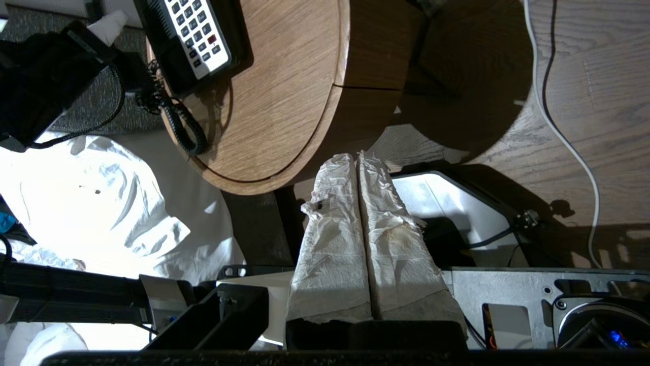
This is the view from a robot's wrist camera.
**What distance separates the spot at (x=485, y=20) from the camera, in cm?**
Estimated at 76.5 cm.

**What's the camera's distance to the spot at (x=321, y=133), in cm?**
About 37.1 cm from the camera.

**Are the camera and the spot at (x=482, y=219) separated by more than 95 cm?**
no

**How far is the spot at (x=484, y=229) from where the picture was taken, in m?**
0.633 m or so.

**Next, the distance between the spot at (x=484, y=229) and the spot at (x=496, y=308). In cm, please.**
Somewhere around 22.0 cm.

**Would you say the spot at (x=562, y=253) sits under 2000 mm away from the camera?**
yes

